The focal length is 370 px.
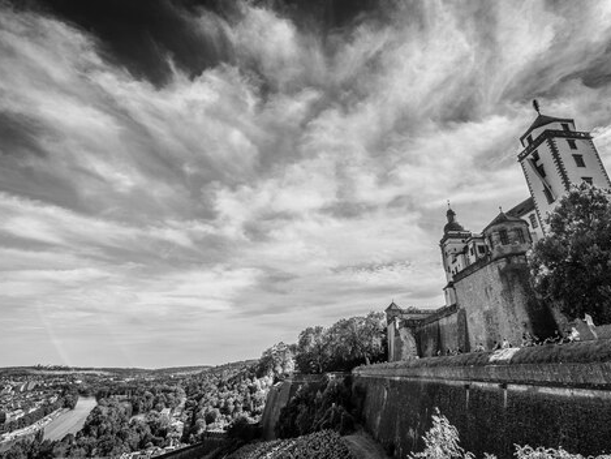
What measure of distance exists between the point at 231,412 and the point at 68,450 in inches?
1333

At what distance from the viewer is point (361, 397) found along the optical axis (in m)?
31.3

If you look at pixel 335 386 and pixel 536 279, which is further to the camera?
pixel 335 386

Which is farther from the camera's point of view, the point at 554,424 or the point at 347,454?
the point at 347,454

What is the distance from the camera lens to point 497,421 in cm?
1065

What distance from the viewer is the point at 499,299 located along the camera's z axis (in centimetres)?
2443

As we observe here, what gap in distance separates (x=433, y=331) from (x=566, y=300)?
19.2 meters

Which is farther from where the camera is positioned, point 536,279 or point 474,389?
point 536,279

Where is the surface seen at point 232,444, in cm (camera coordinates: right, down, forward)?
(-912, 2770, 4887)

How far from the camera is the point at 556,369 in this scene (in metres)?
8.44

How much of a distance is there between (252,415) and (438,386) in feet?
199

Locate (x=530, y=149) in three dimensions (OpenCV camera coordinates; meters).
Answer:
(19.83, -7.01, 30.76)

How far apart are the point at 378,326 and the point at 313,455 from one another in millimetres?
30530

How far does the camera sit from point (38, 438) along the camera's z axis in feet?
278

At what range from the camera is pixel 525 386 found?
9767 millimetres

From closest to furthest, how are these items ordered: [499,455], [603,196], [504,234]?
1. [499,455]
2. [603,196]
3. [504,234]

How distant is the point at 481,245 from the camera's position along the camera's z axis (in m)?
38.0

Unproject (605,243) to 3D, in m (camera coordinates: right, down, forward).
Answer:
(13.75, 0.63, 15.76)

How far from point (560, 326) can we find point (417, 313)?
25.1 metres

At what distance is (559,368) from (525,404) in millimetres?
1860

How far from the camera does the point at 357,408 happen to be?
31.1 metres

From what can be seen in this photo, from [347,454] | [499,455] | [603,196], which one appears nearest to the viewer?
[499,455]

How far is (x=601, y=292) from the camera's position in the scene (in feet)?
49.7
